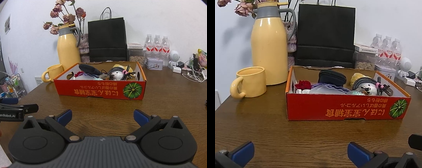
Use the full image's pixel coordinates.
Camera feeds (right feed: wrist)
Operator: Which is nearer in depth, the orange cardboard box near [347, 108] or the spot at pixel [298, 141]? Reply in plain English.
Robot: Between the orange cardboard box near [347, 108] and the spot at pixel [298, 141], the lens is nearest to the spot at pixel [298, 141].
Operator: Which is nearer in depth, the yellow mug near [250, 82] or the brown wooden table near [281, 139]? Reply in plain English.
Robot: Between the yellow mug near [250, 82] and the brown wooden table near [281, 139], the lens is nearest to the brown wooden table.
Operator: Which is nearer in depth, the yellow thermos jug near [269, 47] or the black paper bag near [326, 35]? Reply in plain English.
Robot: Between the yellow thermos jug near [269, 47] and the black paper bag near [326, 35], the lens is nearest to the yellow thermos jug.
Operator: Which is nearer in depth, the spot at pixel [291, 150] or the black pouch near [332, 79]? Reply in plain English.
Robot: Between the spot at pixel [291, 150] and the black pouch near [332, 79], the lens is nearest to the spot at pixel [291, 150].
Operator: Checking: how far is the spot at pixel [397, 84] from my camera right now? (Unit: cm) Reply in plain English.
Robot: In camera coordinates, the spot at pixel [397, 84] has a depth of 64.9 centimeters.
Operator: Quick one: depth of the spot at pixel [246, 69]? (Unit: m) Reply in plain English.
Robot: The range from the camera to the spot at pixel [246, 69] is 0.448 meters.
